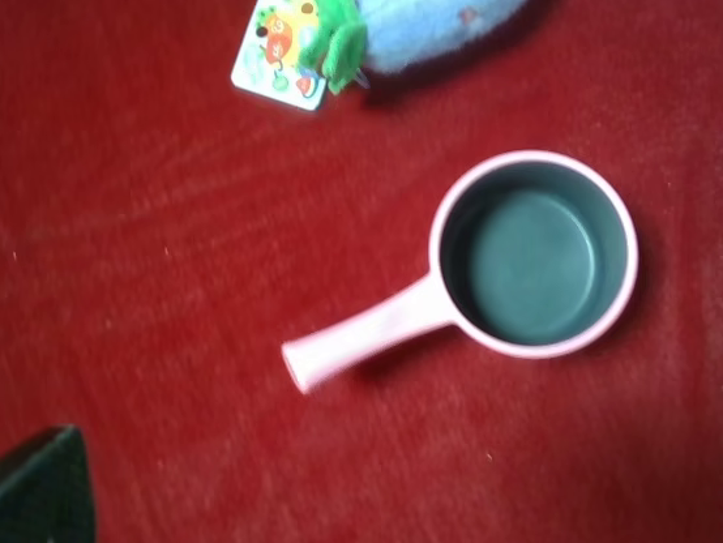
- distance camera to point <219, 236> (cm): 40.5
- depth of point <616, 242> (cm): 34.8
- point <526, 484> to point <334, 129> dist (cm): 20.0
- point <436, 475> camera distance (cm): 38.6
